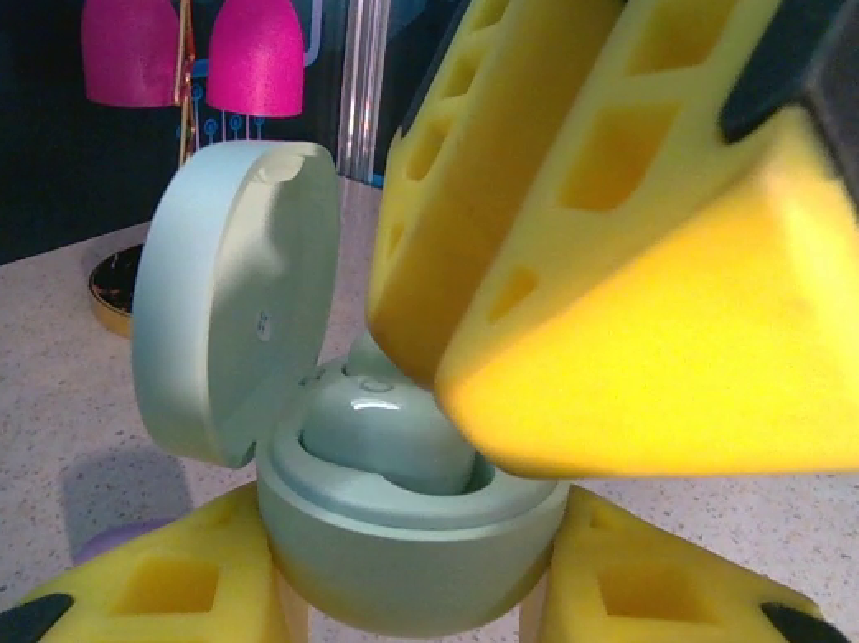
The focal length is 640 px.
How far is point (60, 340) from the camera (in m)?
0.46
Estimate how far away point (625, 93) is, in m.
0.05
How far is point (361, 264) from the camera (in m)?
0.63
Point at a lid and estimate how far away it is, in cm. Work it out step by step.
Pixel: (244, 333)
Opposite edges: (213, 462), (251, 143)
Size in pixels = √((251 - 213)² + (462 - 143)²) = 321 px
Real size ≈ 3.7 cm
Depth = focal length · real size / size in pixels = 640 · 3.7 / 321 = 7.4 cm
